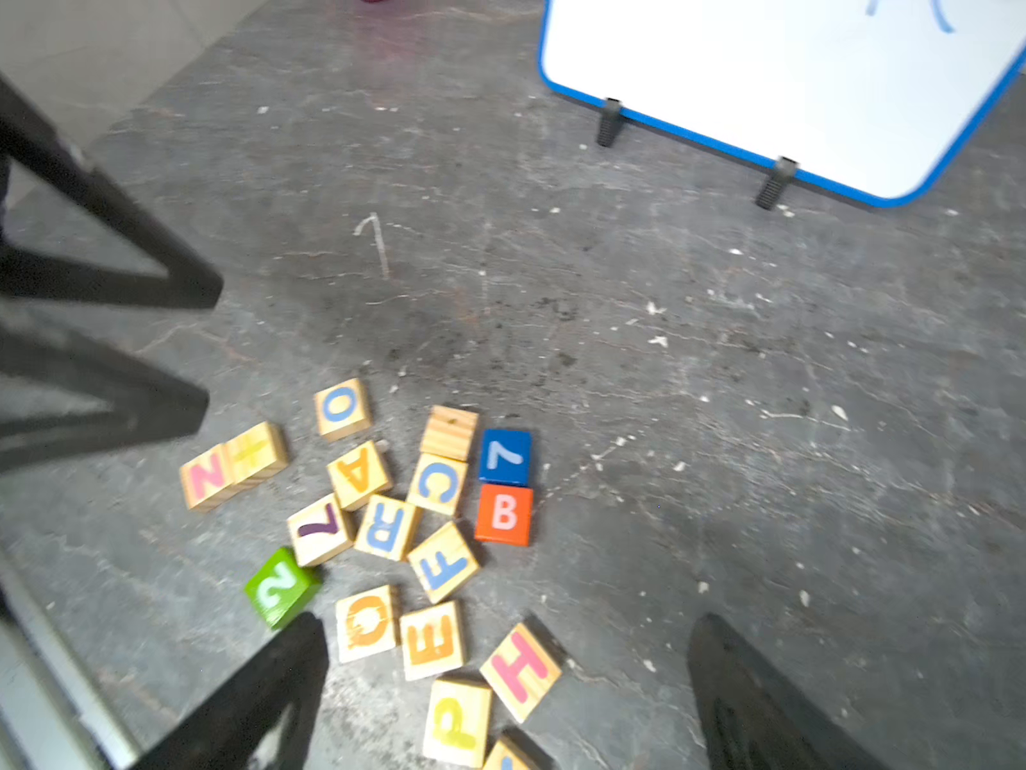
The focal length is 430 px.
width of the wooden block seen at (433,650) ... 1.2 in.
